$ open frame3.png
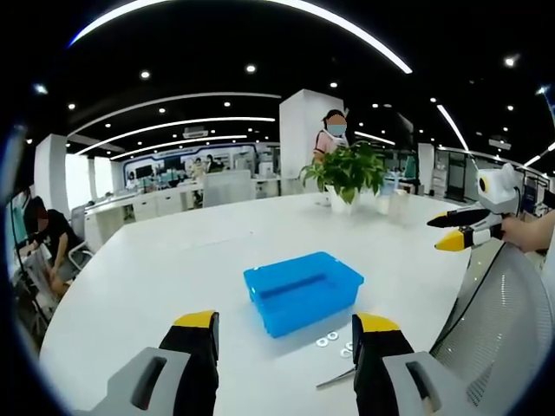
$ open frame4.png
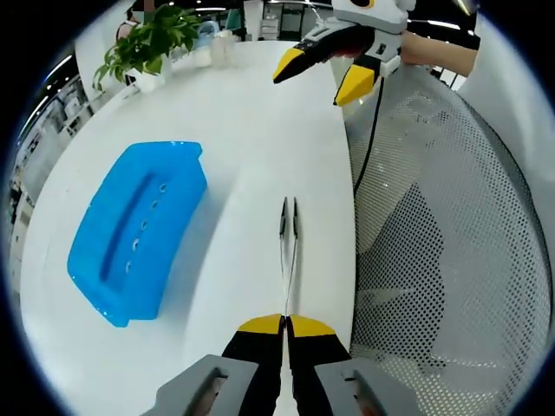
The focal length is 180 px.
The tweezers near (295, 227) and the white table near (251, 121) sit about 19.1 cm from each other.
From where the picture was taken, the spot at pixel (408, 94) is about 16.5 cm away.
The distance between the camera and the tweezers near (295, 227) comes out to 16.8 cm.
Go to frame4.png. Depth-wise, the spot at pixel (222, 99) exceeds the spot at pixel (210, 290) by 14.8 cm.
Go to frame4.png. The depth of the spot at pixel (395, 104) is 18.6 cm.
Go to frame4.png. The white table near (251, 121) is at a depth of 24.8 cm.
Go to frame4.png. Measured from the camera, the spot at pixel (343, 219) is 17.9 cm away.
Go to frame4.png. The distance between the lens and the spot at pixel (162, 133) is 23.8 cm.
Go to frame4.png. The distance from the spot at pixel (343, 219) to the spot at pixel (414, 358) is 15.5 cm.
